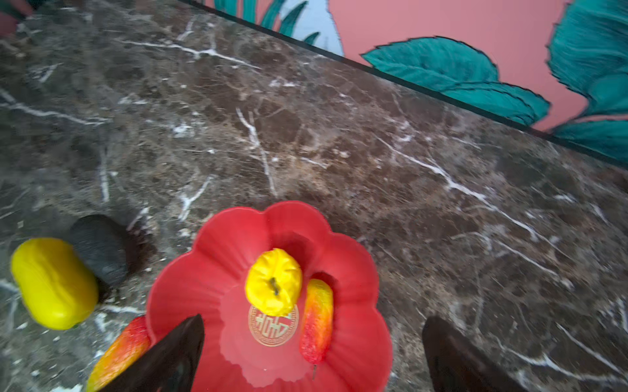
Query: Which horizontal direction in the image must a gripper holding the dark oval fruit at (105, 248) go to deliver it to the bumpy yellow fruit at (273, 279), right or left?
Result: Right
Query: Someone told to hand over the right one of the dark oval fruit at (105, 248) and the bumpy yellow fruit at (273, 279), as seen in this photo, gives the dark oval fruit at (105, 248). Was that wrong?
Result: Yes
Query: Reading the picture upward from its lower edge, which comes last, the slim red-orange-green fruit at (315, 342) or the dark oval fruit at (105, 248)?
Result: The dark oval fruit
